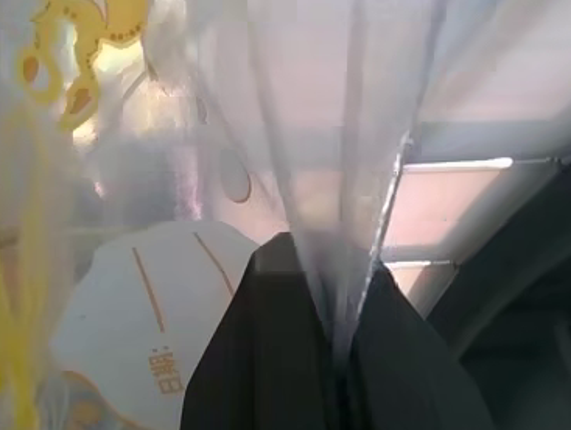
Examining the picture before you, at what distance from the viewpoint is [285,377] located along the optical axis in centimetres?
6.5

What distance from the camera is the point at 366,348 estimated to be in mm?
68

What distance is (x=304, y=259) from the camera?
78 millimetres

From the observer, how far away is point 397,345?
0.068 meters

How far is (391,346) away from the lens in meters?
0.068

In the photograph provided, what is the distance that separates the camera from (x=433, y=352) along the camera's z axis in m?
0.068

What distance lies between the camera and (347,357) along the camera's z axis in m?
0.070

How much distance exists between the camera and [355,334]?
7.0 cm
